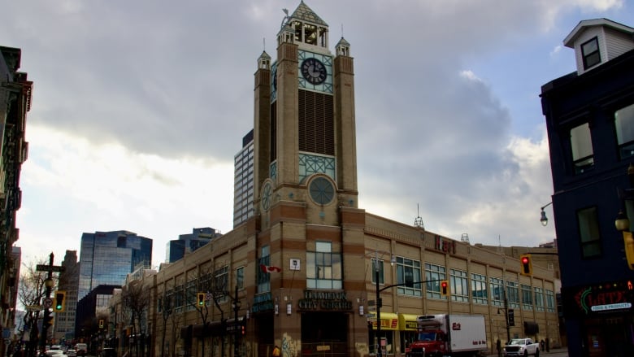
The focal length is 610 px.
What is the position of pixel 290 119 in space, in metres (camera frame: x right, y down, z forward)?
(-2.56, -5.66, 58.72)

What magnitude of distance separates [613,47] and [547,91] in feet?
11.1

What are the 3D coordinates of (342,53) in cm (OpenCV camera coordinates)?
(269, -1314, 6375)

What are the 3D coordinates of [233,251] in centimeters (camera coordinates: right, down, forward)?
(-908, 797, 6612)

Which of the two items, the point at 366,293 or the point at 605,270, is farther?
the point at 366,293

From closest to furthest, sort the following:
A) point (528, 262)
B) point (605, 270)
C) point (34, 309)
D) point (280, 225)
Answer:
point (605, 270) < point (528, 262) < point (34, 309) < point (280, 225)

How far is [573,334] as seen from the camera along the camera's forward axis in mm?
26594

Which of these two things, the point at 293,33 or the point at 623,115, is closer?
the point at 623,115

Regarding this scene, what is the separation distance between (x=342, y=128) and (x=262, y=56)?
12651 mm

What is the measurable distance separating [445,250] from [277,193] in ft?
73.3

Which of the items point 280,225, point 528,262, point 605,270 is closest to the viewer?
point 605,270

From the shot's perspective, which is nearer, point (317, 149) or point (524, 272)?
point (524, 272)

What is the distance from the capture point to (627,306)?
2431cm

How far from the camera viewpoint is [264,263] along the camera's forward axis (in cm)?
5653

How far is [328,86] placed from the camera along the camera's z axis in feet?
205

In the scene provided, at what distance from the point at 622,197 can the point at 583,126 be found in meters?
6.01

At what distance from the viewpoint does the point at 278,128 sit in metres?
59.5

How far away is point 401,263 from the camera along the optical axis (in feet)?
203

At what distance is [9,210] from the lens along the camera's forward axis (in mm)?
47406

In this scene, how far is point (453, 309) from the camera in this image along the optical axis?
223ft

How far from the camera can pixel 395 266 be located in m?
60.8

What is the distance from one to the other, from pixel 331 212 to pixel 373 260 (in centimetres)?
628

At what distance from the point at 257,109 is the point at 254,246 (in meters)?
14.8
